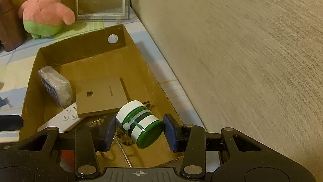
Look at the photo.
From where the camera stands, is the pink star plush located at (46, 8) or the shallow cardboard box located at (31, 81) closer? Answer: shallow cardboard box
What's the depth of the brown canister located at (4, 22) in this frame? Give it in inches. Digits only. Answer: 19.2
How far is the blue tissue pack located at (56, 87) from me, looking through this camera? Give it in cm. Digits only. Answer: 28.4
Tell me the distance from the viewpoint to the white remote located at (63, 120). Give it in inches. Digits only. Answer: 10.8
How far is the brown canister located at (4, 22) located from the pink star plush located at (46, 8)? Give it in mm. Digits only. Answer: 178
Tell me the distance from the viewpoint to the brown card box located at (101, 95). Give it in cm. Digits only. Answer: 31.1
